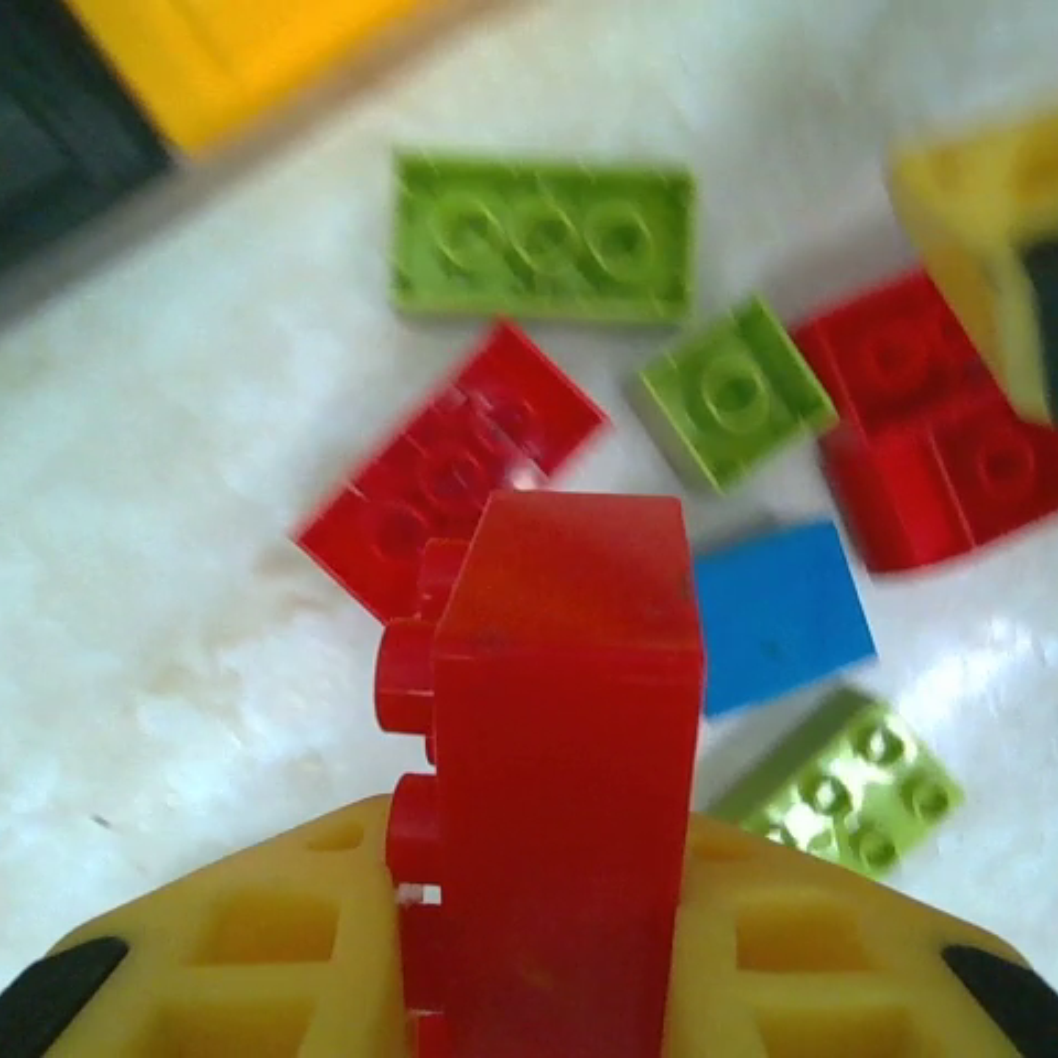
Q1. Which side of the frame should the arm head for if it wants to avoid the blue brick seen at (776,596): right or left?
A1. Left.

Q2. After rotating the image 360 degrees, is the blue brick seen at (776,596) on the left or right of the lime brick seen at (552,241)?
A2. Right.

